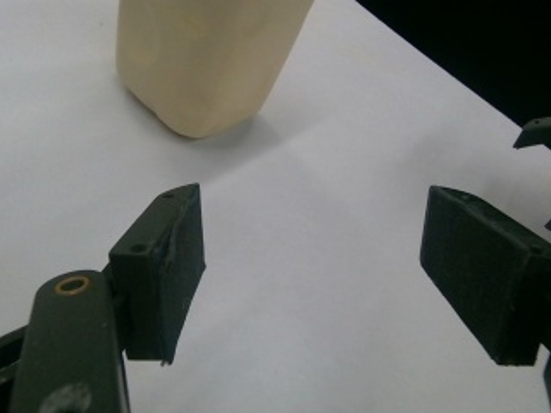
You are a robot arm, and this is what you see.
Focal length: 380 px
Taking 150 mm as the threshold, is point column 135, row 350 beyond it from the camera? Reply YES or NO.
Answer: NO.
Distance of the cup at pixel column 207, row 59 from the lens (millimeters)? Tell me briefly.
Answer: 190 mm, roughly.
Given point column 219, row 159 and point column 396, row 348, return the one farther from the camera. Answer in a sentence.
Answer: The more distant is point column 219, row 159.
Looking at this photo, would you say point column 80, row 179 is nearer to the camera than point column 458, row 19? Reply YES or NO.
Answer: YES.
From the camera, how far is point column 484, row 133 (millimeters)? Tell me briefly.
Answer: Looks like 416 mm.
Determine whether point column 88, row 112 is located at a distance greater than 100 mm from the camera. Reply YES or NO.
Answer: YES.
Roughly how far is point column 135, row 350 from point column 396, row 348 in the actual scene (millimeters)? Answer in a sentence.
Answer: The distance is about 172 mm.
